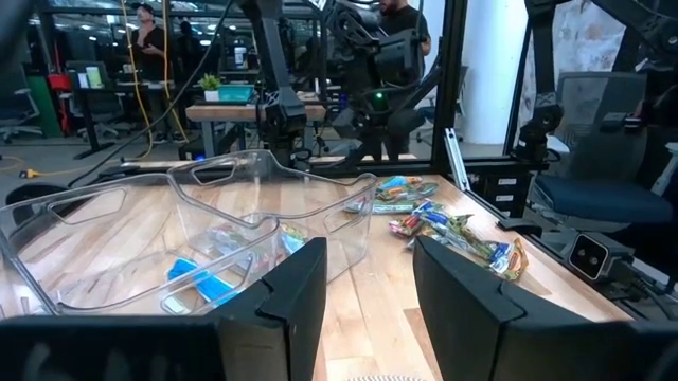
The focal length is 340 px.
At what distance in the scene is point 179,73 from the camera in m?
3.69

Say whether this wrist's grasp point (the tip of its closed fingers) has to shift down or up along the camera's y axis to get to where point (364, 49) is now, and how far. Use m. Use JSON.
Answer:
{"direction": "up", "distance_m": 0.254}

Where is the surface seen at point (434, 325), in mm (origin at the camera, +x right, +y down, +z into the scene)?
(24, 34, 88)

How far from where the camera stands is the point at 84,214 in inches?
22.74

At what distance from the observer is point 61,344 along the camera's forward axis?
0.115 feet

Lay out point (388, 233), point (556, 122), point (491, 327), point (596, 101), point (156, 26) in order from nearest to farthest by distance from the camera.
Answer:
point (491, 327) → point (388, 233) → point (556, 122) → point (596, 101) → point (156, 26)

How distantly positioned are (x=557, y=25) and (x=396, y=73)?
2.60 m

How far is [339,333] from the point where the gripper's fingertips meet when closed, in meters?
0.24

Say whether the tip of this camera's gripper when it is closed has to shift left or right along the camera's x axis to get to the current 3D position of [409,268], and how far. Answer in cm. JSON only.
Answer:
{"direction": "right", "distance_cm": 7.5}

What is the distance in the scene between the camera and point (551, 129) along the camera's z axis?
801 millimetres

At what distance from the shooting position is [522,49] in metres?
2.88

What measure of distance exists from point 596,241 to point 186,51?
13.496 feet

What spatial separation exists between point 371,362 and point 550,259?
0.30 meters

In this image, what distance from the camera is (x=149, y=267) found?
43.0 cm

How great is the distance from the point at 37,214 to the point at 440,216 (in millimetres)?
628

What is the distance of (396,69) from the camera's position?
54.3 cm

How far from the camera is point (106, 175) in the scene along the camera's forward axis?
72.1cm

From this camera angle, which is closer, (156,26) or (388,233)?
(388,233)

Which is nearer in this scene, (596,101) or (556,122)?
(556,122)

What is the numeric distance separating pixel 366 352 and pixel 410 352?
1.55 inches

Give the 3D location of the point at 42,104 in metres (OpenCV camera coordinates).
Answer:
(-3.515, -1.058, 3.991)

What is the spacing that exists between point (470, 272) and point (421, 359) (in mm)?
253

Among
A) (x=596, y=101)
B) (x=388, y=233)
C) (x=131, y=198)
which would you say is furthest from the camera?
(x=596, y=101)

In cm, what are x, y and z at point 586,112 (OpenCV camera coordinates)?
(138.3, -46.0, 191.8)

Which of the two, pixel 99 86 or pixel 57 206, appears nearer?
pixel 57 206

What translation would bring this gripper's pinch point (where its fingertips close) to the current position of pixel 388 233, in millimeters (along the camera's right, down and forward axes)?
(60, 40, 410)

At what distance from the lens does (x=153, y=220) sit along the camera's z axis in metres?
0.56
